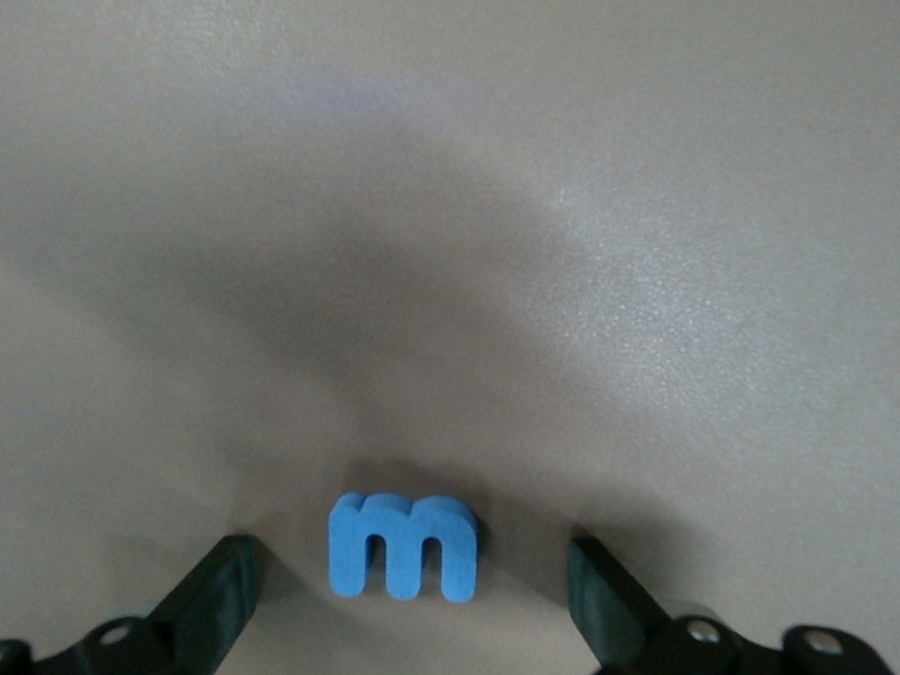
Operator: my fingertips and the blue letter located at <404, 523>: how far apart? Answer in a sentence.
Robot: The gap is 3.8 centimetres.
